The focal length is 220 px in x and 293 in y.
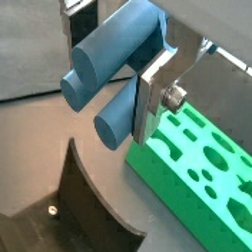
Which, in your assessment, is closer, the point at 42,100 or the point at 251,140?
the point at 42,100

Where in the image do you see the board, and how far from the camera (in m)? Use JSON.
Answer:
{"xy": [212, 187], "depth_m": 0.372}

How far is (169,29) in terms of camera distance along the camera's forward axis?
103 millimetres

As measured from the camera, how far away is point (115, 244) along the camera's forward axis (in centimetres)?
24.1

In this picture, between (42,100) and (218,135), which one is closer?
(42,100)

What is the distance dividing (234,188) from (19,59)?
1.364 feet

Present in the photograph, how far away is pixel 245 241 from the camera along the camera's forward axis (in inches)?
12.57

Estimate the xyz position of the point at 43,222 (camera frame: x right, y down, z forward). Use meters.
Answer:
(-0.098, 0.087, 0.254)

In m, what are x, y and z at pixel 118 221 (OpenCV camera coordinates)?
(-0.008, 0.076, 0.234)

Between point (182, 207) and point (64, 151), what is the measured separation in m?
0.200

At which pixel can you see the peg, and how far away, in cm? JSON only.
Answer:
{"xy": [113, 60], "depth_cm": 12.5}

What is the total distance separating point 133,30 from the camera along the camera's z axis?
0.431 feet

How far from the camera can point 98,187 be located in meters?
0.339

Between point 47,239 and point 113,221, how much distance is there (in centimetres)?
7.9

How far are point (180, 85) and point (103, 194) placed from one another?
383mm

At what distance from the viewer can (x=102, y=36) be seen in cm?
12.2

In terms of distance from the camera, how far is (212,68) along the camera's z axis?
23.35 inches

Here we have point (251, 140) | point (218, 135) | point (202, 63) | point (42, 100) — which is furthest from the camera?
point (202, 63)

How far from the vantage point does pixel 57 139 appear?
36.7cm

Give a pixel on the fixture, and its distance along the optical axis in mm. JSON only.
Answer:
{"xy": [68, 229], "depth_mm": 263}
